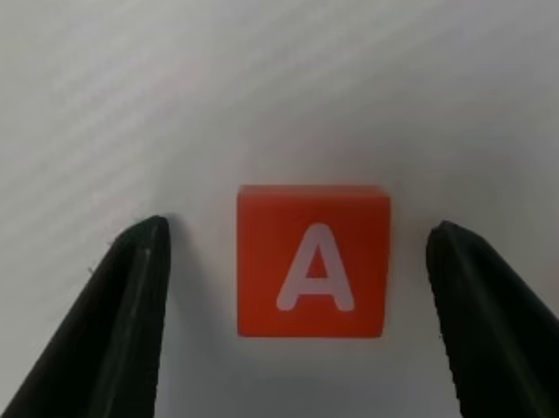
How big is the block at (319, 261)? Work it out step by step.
Physical size ≈ 2.9 cm
Opposite edges: (238, 261), (389, 261)
Apparent size = 389 - 238 = 151 px
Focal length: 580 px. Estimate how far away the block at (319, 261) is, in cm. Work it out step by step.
Depth = focal length × physical size / apparent size = 580 × 2.9 / 151 = 11.1 cm
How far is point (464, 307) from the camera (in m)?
0.106
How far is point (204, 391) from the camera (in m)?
0.138
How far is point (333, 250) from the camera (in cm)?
11.2
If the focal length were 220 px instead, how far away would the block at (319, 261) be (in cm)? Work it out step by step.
Depth = focal length × physical size / apparent size = 220 × 2.9 / 151 = 4.2 cm
